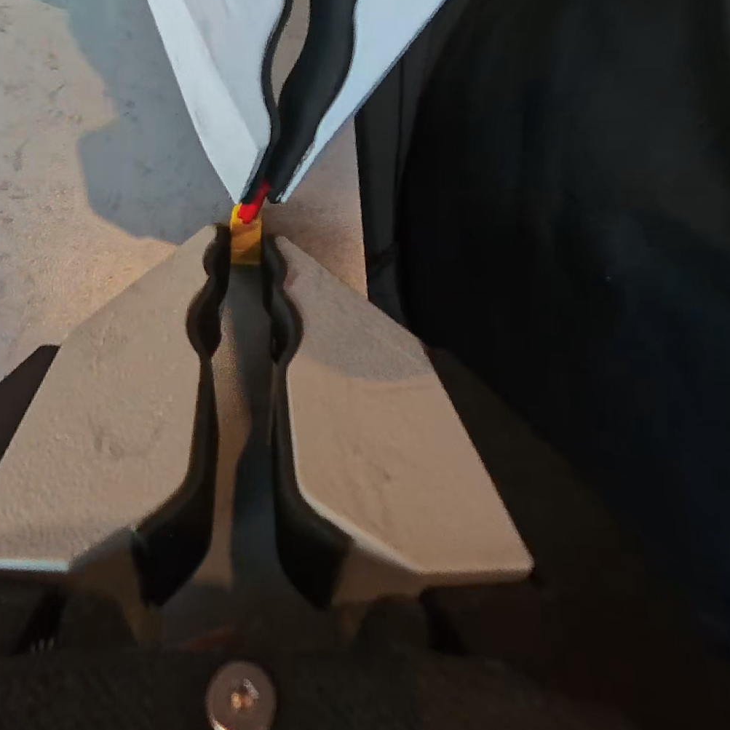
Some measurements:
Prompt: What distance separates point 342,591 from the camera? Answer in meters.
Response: Approximately 0.076 meters

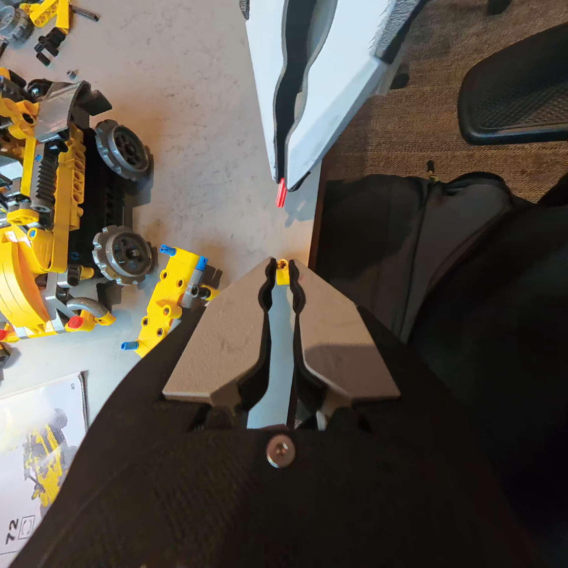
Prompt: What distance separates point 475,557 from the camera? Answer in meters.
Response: Approximately 0.038 meters

